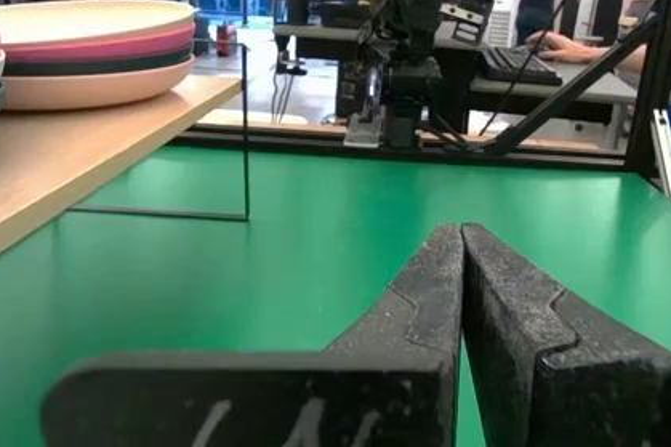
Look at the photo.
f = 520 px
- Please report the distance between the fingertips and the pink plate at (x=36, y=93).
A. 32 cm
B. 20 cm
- A
